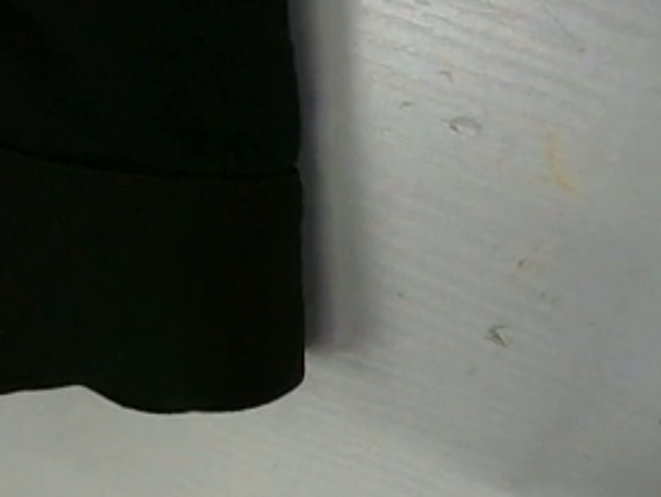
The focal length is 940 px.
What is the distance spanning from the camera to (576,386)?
0.167m

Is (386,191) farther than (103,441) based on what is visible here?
No

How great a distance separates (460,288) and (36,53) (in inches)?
3.15

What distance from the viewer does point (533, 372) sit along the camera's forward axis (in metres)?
0.170

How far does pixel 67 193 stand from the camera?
0.171m

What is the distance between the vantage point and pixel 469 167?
155mm

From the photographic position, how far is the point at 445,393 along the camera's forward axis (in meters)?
0.183

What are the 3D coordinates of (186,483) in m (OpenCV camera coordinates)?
(-0.036, 0.059, 0.237)

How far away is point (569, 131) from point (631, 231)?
19mm

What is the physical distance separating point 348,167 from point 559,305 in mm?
44

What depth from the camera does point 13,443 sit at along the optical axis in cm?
26.1

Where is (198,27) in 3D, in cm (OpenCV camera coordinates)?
(-1.9, -3.3, 15.2)

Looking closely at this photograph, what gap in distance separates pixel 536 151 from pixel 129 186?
0.222 feet

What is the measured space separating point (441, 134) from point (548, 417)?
0.193ft

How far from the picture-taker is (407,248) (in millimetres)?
169

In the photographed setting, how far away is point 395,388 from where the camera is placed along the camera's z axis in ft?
0.617

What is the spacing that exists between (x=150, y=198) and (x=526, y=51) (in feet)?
0.218

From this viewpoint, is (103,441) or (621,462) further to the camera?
(103,441)

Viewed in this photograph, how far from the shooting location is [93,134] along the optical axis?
16.6cm

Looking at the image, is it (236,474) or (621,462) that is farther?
(236,474)

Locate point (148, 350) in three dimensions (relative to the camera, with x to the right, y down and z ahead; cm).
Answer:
(-3.4, 2.0, 18.2)
